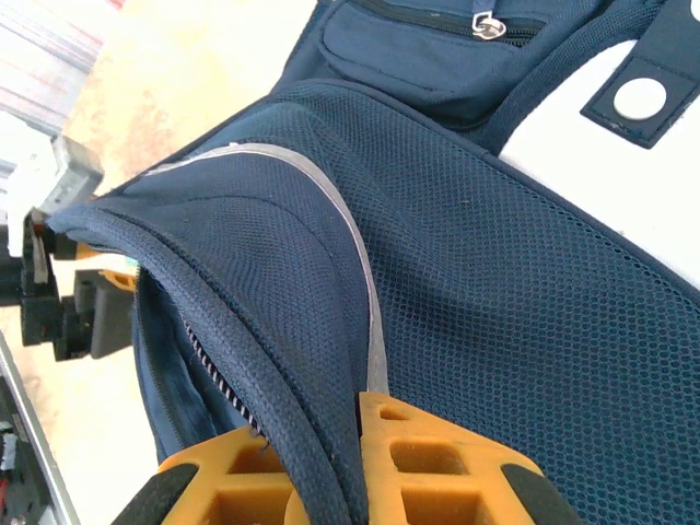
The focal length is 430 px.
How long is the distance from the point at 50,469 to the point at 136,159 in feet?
1.091

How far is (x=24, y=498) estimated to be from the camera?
433mm

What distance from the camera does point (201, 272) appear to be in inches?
2.69

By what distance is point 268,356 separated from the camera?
0.063 meters

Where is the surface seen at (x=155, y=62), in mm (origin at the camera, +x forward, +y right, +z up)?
(491, -220, 226)

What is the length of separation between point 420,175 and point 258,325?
11.9cm

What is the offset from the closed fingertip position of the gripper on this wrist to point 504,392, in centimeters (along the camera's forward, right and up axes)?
(4.2, 4.9, -0.8)

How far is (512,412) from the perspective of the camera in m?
0.134

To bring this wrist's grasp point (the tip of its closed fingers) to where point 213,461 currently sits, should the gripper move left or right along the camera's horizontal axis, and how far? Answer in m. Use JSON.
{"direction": "left", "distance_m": 0.021}

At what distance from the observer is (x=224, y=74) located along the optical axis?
0.416 meters

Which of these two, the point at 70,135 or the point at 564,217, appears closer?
the point at 564,217

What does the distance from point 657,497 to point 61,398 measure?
0.518 metres

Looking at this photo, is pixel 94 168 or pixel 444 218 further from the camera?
pixel 94 168

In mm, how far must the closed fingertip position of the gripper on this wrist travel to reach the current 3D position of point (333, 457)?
37

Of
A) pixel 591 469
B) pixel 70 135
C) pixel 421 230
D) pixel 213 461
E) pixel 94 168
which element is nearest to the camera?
pixel 213 461

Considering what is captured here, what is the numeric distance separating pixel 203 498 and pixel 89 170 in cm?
27.2

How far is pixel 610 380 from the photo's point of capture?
0.127 metres

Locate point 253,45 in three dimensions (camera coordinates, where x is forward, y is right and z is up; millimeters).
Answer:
(401, -88, 201)

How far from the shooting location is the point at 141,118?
48.2 cm

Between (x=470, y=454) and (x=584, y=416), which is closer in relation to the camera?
(x=470, y=454)

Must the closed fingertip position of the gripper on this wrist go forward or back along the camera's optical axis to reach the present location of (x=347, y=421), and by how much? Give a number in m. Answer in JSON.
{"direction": "back", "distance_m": 0.028}

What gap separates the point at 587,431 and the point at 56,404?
513mm

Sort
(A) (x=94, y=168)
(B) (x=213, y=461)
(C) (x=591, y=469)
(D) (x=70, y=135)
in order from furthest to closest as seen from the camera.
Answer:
1. (D) (x=70, y=135)
2. (A) (x=94, y=168)
3. (C) (x=591, y=469)
4. (B) (x=213, y=461)

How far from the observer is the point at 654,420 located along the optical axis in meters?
0.120

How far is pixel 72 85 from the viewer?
0.603 m

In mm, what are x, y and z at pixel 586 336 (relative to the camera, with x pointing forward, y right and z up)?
(133, 75, -24)
